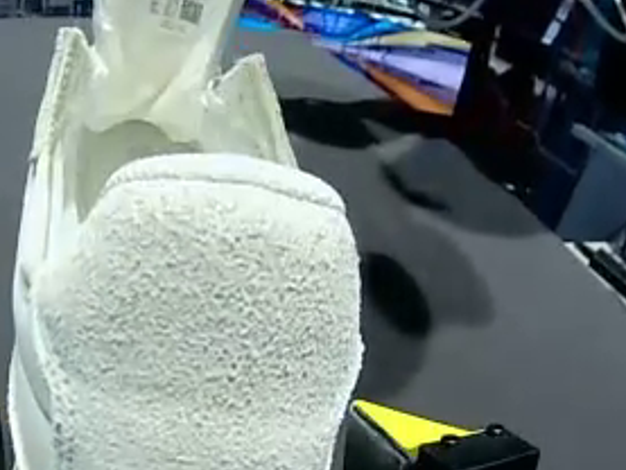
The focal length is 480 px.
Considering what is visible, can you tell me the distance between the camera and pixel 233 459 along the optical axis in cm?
7.2

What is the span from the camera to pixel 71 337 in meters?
0.068

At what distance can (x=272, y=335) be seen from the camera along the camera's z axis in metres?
0.076

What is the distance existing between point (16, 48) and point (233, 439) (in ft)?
2.173

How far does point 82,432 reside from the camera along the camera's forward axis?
0.217 ft

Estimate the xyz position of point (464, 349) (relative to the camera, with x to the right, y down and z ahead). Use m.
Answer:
(0.080, 0.057, 0.235)

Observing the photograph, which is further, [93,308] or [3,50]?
[3,50]

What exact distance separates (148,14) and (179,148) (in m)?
0.061

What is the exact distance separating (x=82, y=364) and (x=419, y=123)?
1.763 ft

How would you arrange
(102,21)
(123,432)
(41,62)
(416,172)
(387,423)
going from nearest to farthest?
(123,432)
(387,423)
(102,21)
(416,172)
(41,62)

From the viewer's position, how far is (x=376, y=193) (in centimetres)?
36.1

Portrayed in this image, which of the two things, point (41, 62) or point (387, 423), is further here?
point (41, 62)

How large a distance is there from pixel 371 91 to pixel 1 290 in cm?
55.0

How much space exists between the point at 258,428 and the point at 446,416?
0.479 feet

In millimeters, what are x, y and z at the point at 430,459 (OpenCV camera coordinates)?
(23, 39, 76)

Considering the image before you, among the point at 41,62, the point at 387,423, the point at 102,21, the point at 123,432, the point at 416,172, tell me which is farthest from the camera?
the point at 41,62

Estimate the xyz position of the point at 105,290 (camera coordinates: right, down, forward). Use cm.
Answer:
(-3.2, 0.9, 6.9)

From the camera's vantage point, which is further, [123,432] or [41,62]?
[41,62]

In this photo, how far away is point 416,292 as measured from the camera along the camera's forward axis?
0.266 meters

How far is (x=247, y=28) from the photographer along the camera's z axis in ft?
2.896

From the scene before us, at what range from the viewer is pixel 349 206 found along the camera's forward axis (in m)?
0.332

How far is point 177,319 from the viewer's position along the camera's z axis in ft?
0.233

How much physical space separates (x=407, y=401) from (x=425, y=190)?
225 mm
